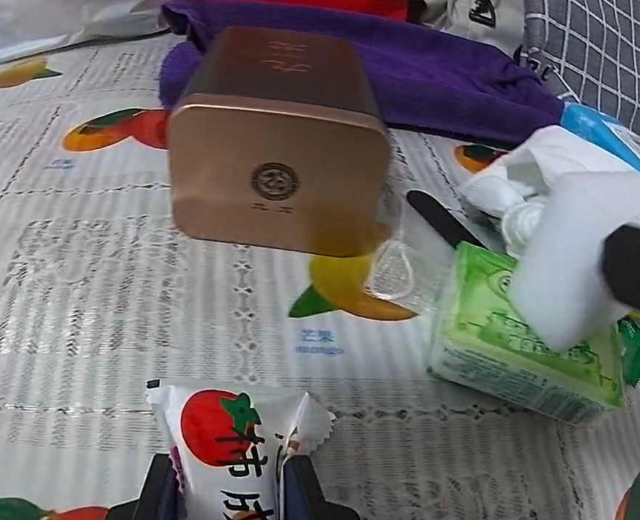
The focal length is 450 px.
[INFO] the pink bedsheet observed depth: Not in the image
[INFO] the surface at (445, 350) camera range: 14.4 cm
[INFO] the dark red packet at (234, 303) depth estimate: No dark red packet visible
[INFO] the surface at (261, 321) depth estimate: 15.9 cm
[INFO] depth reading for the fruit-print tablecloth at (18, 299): 14.5 cm
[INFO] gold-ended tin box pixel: (274, 153)
